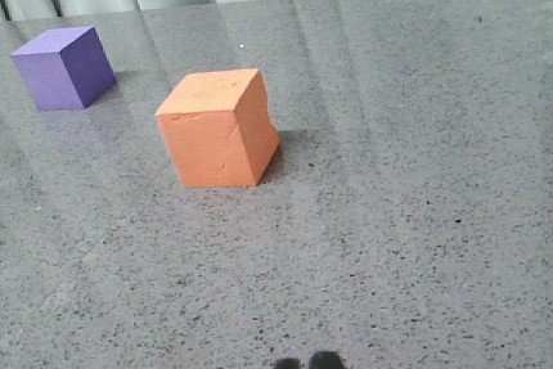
Teleop here, how wide is the purple cube seen at (64, 66) so I can set the jaws? 83 millimetres
Need depth of the purple cube seen at (64, 66) from the camera. 611 millimetres
